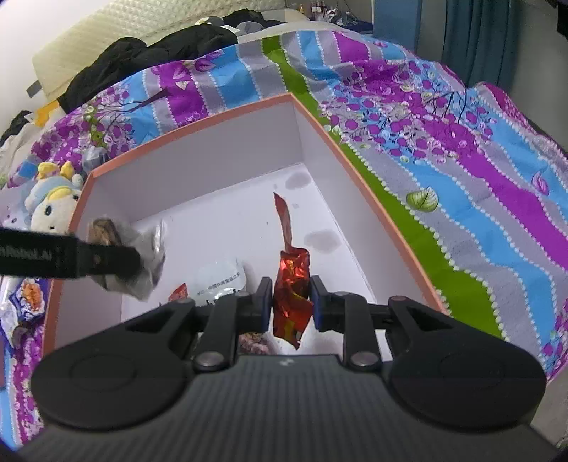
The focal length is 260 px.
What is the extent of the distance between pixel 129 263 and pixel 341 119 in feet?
1.341

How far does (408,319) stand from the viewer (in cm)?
7.2

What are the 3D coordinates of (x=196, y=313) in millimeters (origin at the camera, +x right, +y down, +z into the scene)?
(-33, 33, 86)

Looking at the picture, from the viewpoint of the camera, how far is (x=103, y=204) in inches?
12.29

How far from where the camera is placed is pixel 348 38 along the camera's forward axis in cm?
54.5

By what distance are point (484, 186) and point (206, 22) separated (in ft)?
4.599

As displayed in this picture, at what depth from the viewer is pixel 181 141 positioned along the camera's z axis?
318 millimetres

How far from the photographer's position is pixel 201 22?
1.027 meters

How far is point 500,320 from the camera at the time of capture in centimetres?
19.1

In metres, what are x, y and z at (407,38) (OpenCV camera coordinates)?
(0.658, -1.001, 1.090)

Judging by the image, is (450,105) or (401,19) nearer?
(450,105)

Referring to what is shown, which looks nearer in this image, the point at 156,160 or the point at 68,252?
the point at 68,252

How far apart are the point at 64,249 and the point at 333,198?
255mm

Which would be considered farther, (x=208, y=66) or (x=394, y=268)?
(x=208, y=66)

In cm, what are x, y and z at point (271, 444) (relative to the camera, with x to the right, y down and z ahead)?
(-0.3, 3.8, 3.2)

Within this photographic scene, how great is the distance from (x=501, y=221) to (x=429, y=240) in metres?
0.122

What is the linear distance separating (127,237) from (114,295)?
0.571 ft

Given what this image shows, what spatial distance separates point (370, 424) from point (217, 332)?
4.8 cm

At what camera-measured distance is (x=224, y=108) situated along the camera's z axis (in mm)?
534

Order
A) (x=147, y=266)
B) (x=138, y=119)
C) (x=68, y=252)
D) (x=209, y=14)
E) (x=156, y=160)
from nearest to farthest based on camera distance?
(x=68, y=252)
(x=147, y=266)
(x=156, y=160)
(x=138, y=119)
(x=209, y=14)

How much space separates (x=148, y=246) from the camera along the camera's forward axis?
174 millimetres

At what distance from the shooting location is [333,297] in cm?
9.8

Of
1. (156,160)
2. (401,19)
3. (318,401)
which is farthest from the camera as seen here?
(401,19)
